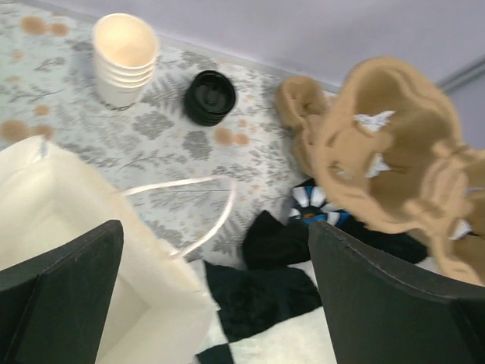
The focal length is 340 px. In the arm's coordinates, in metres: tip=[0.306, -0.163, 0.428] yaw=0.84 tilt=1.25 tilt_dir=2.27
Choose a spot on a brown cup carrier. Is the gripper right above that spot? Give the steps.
Brown cup carrier: pixel (448, 184)
Spot straight below the gripper: (106, 278)
Error right in the image ≈ 0.176 m
Error up in the image ≈ 0.045 m
Image right, in the arm's axes = (cos(yaw), sin(yaw)) = (cos(0.84), sin(0.84)) = (0.667, 0.745)
Image up, in the arm's axes = (-sin(yaw), cos(yaw)) = (-0.745, 0.667)
Move = error right * image right + error up * image up = 0.176 * (0.667, 0.745) + 0.045 * (-0.745, 0.667) = (0.084, 0.161) m
Goal = tip + move = (0.306, -0.163) + (0.084, 0.161) = (0.390, -0.002) m
Length of the move = sqrt(0.084^2 + 0.161^2) = 0.182 m
Lined up (within 0.02 m)? 0.182 >= 0.02, so no
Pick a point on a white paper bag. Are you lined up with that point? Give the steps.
White paper bag: pixel (36, 196)
Spot straight below the gripper: (106, 278)
Error right in the image ≈ -0.102 m
Error up in the image ≈ 0.078 m
Image right, in the arm's axes = (cos(yaw), sin(yaw)) = (cos(0.84), sin(0.84)) = (0.667, 0.745)
Image up, in the arm's axes = (-sin(yaw), cos(yaw)) = (-0.745, 0.667)
Move = error right * image right + error up * image up = -0.102 * (0.667, 0.745) + 0.078 * (-0.745, 0.667) = (-0.126, -0.024) m
Goal = tip + move = (0.306, -0.163) + (-0.126, -0.024) = (0.180, -0.187) m
Length of the move = sqrt((-0.126)^2 + (-0.024)^2) = 0.128 m
Lined up (within 0.02 m)? 0.128 >= 0.02, so no
